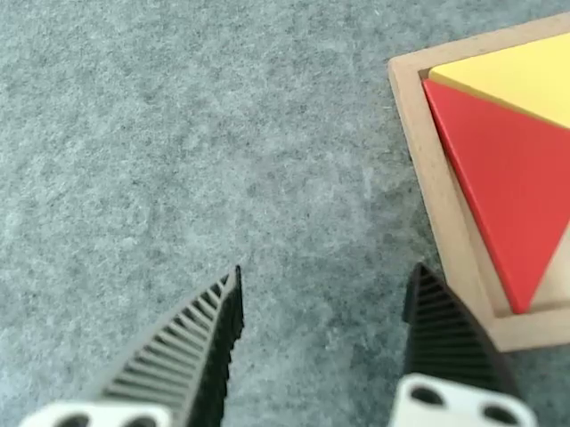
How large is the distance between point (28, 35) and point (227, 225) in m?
0.171

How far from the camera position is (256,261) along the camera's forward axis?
0.155 meters

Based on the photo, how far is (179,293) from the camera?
158mm

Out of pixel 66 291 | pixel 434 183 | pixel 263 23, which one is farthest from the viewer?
pixel 263 23

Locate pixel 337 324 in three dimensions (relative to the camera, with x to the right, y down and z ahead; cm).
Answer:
(1.9, 3.8, 14.1)

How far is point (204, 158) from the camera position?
174mm

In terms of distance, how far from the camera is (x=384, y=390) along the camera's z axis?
132 mm

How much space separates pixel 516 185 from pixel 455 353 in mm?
81

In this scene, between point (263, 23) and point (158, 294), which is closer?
point (158, 294)

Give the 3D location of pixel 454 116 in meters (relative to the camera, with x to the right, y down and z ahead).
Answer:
(0.063, -0.037, 0.149)

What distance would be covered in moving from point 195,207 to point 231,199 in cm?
1.6

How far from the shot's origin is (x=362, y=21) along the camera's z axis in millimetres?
178

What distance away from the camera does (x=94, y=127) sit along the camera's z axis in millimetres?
193

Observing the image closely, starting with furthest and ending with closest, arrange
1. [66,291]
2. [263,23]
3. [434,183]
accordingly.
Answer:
[263,23]
[66,291]
[434,183]

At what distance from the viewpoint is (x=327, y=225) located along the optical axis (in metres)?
0.153

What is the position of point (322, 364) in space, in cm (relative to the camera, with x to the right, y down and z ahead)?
(1.3, 5.1, 13.8)

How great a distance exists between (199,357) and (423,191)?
9.9cm

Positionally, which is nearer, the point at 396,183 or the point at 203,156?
the point at 396,183

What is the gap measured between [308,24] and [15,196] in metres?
0.159

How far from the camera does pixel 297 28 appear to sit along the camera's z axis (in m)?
0.185

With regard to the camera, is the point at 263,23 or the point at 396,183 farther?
the point at 263,23

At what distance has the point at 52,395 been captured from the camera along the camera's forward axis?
6.12 inches

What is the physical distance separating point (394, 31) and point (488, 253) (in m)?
0.101
